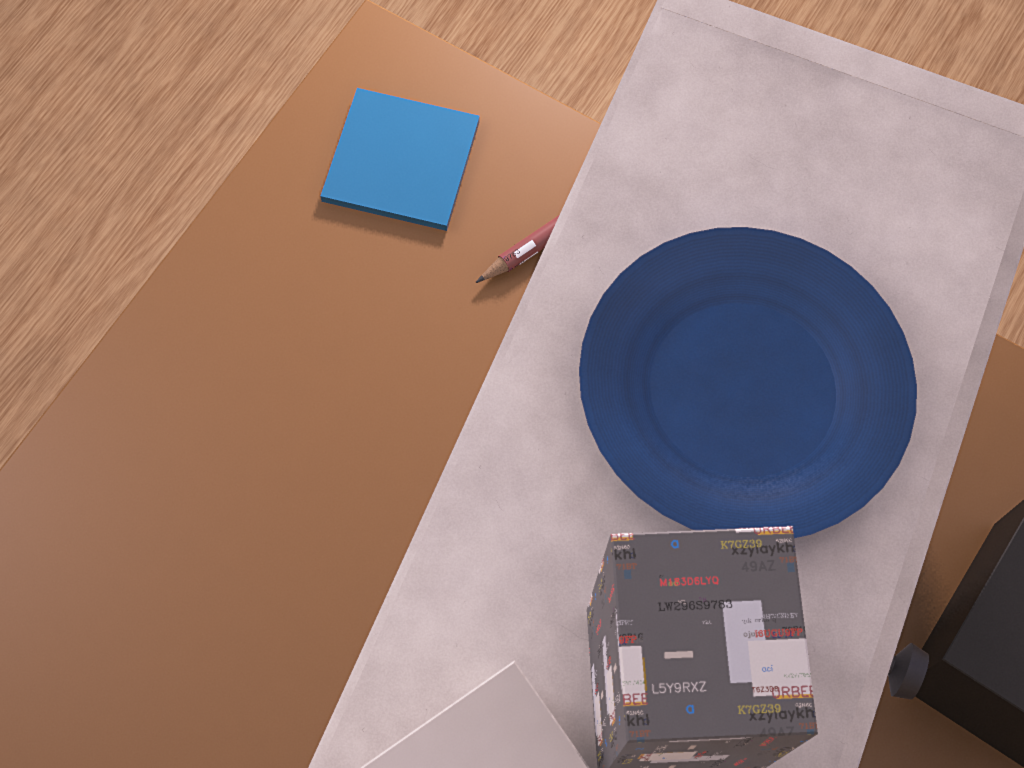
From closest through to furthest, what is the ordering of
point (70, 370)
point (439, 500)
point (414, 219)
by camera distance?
point (439, 500) < point (414, 219) < point (70, 370)

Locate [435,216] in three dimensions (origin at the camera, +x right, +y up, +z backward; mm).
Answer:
(-56, 124, -1079)

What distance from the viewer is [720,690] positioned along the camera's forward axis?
497 mm

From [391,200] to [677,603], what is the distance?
0.63 meters

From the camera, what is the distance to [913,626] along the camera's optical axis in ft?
3.23

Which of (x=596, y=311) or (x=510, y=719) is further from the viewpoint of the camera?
(x=596, y=311)

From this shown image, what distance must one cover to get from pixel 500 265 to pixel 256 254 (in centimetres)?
18.0

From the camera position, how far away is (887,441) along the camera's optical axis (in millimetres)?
646

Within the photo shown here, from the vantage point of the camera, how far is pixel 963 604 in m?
0.93

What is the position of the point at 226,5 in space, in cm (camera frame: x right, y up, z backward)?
(-39.0, 51.7, -199.9)

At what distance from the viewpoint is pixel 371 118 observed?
1108mm

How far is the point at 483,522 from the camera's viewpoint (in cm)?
64.4

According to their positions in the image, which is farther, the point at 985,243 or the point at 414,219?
the point at 414,219

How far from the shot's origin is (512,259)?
3.487 feet

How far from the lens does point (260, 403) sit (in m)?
1.03

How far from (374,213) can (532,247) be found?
0.400ft

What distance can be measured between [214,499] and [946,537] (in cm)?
50.4
